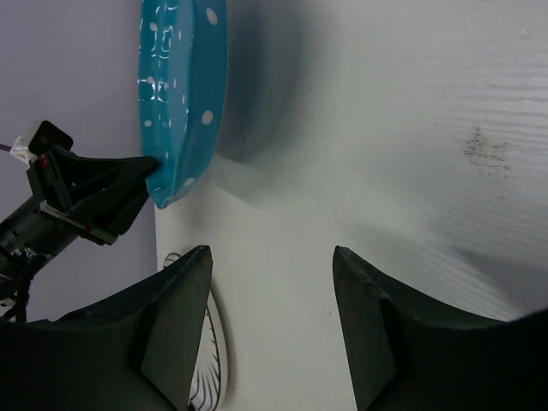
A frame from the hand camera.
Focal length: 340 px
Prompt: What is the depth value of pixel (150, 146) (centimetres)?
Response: The depth is 32.7 centimetres.

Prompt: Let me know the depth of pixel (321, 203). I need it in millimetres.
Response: The camera is 217 millimetres from pixel (321, 203).

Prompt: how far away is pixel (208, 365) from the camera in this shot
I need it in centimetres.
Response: 41.0 centimetres.

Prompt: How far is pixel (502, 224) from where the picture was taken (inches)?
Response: 5.2 inches or so.

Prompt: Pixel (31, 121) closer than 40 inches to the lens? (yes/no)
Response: Yes

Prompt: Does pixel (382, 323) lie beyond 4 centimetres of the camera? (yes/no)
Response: Yes

